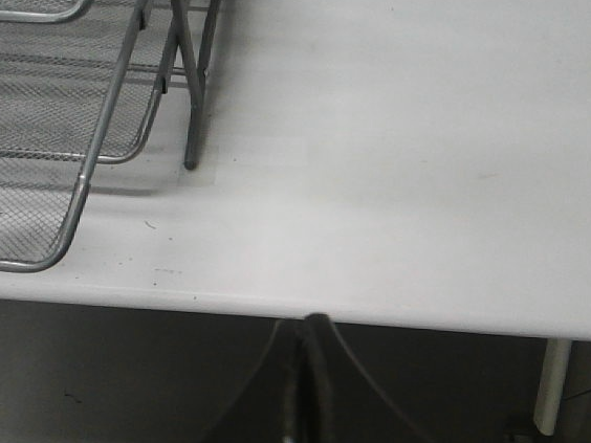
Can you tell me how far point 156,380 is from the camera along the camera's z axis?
1.01 m

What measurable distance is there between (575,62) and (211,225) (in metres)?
0.36

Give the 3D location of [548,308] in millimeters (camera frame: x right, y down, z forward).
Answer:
(180, 62, 370)

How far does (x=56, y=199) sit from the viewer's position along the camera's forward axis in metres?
0.42

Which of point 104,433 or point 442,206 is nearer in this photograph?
point 442,206

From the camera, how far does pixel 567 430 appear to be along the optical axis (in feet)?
2.87

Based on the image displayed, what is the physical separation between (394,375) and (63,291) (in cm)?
60.3

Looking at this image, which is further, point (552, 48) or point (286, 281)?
point (552, 48)

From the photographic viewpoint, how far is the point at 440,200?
1.351 ft

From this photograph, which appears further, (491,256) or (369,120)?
(369,120)

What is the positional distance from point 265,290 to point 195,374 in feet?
2.08

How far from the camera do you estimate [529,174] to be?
1.384 ft

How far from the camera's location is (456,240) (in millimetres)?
395

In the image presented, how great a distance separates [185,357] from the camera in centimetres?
92.6

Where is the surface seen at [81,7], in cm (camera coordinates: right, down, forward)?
(-11.5, -11.5, 28.0)

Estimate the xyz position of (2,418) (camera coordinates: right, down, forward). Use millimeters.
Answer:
(-567, 381, 1015)

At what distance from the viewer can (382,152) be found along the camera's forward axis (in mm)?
434

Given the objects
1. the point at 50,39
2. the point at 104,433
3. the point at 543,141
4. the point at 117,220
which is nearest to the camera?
the point at 117,220

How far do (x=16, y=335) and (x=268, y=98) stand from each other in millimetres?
789

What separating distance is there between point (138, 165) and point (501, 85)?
0.33 m

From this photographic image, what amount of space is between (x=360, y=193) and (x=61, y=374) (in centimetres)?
87.3

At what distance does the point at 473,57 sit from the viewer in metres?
0.48

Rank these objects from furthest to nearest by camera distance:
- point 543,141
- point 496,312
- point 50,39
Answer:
1. point 50,39
2. point 543,141
3. point 496,312
